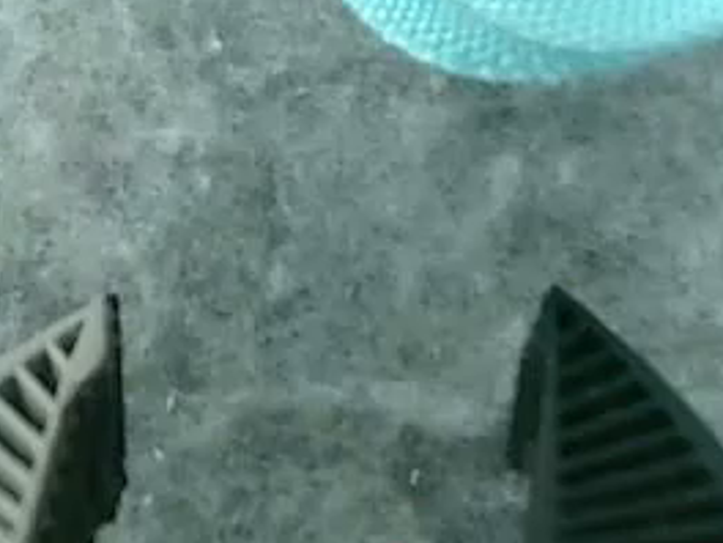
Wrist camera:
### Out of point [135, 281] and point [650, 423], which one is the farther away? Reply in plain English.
Given point [135, 281] and point [650, 423], the farther one from the lens is point [135, 281].

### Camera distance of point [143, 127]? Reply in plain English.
The distance between the camera and point [143, 127] comes out to 0.147 meters.

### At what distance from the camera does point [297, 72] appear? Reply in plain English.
The range from the camera to point [297, 72] is 0.148 meters.

